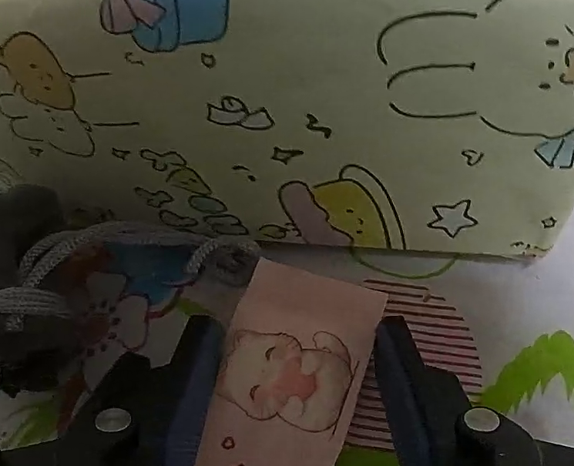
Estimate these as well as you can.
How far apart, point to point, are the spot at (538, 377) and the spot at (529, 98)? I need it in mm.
81 mm.
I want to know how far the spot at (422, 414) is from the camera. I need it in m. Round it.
0.08 m.
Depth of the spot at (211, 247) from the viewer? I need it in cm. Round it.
15 cm.
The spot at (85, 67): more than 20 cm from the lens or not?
Nope.
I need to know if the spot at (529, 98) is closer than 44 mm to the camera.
Nope.
